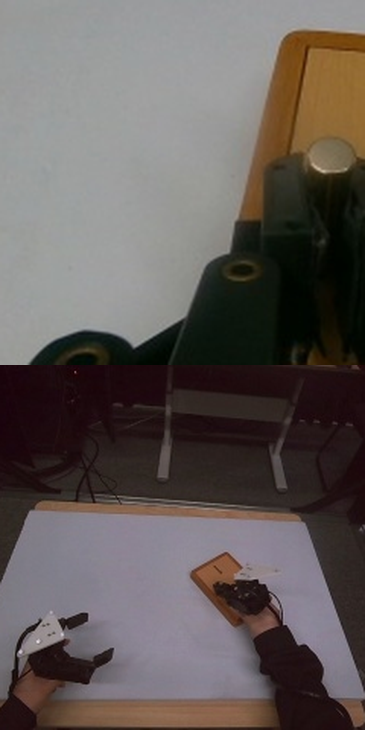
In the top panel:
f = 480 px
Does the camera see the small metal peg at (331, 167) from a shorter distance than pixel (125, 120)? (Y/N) Y
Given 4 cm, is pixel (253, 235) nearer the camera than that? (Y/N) N
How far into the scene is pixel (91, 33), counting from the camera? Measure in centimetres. approximately 20.8 cm
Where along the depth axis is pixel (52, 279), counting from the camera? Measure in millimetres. approximately 142 mm
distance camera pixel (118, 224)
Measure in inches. approximately 5.9 in
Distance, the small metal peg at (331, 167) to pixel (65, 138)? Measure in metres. approximately 0.112 m
